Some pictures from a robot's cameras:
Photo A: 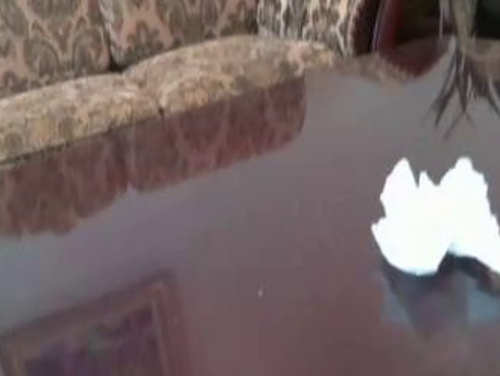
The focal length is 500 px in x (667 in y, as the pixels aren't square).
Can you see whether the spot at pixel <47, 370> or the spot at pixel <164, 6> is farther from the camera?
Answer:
The spot at pixel <164, 6>.
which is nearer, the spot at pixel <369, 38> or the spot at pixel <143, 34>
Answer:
The spot at pixel <369, 38>.
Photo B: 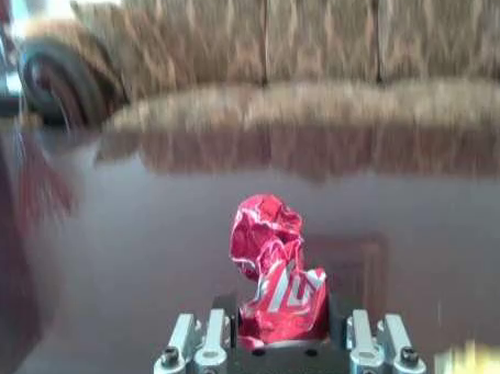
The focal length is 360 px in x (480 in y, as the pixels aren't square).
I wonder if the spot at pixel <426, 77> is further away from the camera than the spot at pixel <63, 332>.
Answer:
Yes.
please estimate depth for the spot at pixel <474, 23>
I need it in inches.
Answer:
60.6 inches.
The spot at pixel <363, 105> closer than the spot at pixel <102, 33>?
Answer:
Yes.
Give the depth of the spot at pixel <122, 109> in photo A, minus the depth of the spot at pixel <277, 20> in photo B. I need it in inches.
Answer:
-21.8 inches.
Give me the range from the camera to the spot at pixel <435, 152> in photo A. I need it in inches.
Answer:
21.2 inches.
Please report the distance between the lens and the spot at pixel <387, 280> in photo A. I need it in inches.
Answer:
13.9 inches.
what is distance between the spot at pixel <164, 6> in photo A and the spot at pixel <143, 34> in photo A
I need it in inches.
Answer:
4.0 inches.
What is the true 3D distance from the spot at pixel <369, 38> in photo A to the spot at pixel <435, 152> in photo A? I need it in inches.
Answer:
34.9 inches.
